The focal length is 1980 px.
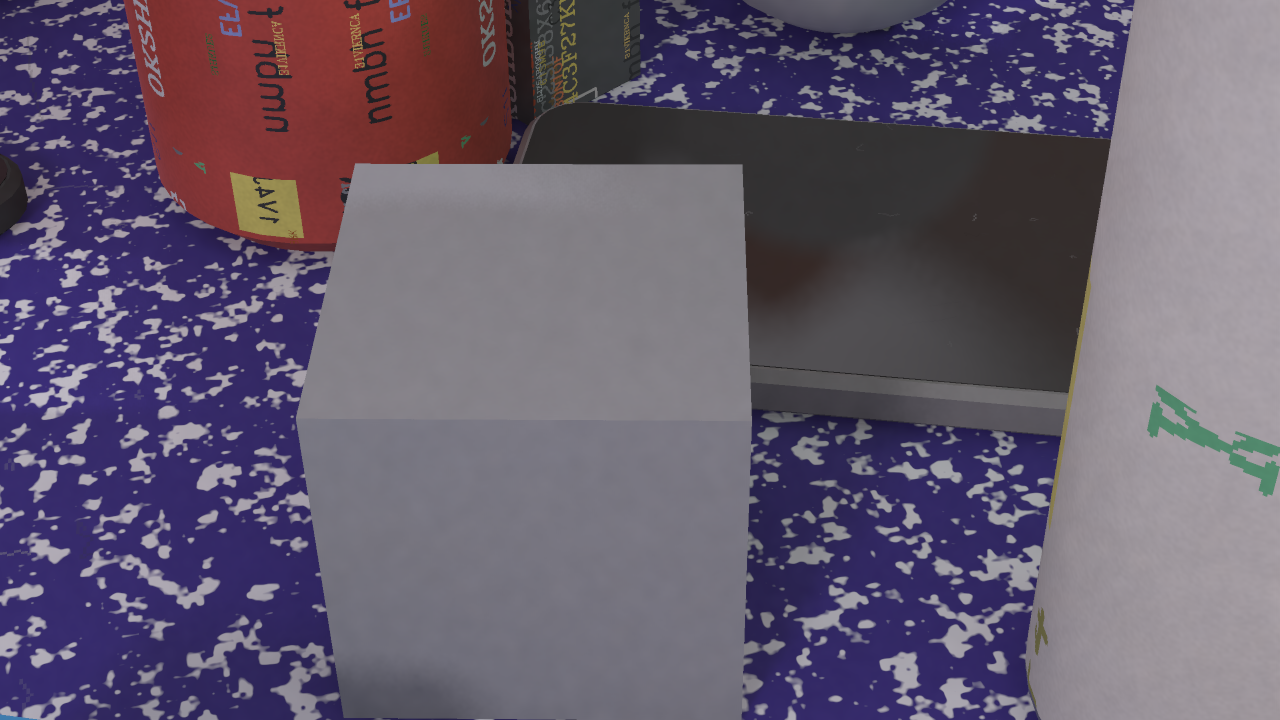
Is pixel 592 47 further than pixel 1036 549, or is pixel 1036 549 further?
pixel 592 47

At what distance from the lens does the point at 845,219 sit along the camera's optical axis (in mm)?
318

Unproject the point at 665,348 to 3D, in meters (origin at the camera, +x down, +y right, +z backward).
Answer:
(-0.001, 0.003, -0.227)

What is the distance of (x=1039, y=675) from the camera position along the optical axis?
241mm

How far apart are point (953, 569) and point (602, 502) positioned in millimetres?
65

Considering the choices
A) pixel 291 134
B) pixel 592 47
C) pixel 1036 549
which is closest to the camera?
pixel 1036 549

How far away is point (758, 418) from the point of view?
0.29 metres

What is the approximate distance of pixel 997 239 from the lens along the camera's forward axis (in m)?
0.31

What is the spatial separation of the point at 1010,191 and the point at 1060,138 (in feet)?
0.06

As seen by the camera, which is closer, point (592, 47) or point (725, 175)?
point (725, 175)

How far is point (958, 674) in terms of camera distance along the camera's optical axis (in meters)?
0.25

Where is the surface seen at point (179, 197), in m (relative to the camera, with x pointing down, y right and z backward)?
(-0.027, -0.076, -0.325)

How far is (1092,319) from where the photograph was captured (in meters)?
0.21

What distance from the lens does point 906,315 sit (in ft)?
0.98

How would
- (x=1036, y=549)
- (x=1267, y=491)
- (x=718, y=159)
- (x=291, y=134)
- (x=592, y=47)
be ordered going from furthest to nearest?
(x=592, y=47), (x=718, y=159), (x=291, y=134), (x=1036, y=549), (x=1267, y=491)

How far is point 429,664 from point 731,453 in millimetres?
51

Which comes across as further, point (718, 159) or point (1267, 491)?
point (718, 159)

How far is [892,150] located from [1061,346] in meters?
0.06

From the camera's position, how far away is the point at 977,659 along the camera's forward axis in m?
0.26

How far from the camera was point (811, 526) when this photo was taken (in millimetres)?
276

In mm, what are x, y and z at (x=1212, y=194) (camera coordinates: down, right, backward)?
(-15, 52, -181)

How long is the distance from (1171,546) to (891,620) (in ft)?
0.20

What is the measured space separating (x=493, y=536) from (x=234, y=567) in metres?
0.06
